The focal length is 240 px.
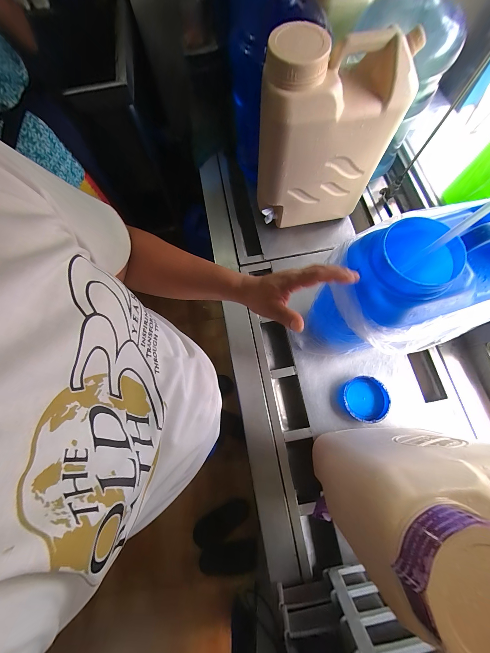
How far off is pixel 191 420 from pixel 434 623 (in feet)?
0.972

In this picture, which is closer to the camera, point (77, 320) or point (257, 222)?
point (77, 320)

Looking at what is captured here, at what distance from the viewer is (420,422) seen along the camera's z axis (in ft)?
2.161

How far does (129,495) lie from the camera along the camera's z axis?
0.194m

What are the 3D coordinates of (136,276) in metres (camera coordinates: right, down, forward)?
(-0.177, -0.081, 0.386)

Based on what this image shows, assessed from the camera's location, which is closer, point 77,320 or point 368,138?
point 77,320

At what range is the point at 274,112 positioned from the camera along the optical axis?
1.835 ft

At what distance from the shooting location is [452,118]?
1302 millimetres

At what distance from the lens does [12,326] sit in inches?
6.09

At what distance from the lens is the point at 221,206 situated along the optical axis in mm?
917

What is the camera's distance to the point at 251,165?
871mm

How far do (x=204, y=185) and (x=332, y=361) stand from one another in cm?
84.3

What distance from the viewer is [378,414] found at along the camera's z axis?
2.165ft

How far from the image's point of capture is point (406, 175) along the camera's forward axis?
33.24 inches

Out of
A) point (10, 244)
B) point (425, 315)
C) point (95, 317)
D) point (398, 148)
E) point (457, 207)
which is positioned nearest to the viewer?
point (10, 244)

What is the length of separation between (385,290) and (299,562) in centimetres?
67.7

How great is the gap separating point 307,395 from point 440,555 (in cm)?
47.6

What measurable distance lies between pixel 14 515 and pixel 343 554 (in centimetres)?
74.4

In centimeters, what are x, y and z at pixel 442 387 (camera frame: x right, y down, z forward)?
(59.5, 18.4, 71.4)

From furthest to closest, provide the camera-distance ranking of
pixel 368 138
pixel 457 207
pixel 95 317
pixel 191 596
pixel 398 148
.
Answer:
1. pixel 191 596
2. pixel 398 148
3. pixel 368 138
4. pixel 457 207
5. pixel 95 317

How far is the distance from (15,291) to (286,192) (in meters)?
0.691

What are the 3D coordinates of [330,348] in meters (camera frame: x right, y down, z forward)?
(0.210, 0.053, 0.581)
